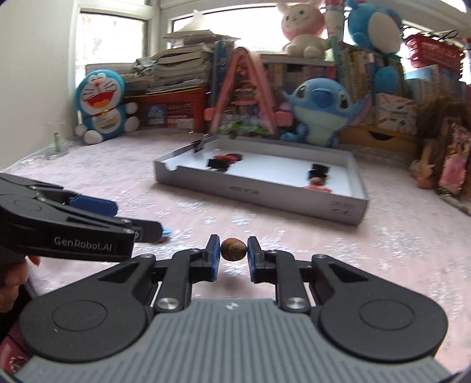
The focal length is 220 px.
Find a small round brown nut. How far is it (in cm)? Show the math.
Pixel: (233, 249)
Edges: (233, 237), (233, 261)
Apparent span = 261 - 237 = 24 px
True span ≈ 1.5 cm
Distance = focal length · true span / apparent span = 220 · 1.5 / 24 = 13.8 cm
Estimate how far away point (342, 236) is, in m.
0.220
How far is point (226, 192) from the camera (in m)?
0.287
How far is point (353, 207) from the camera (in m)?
0.228
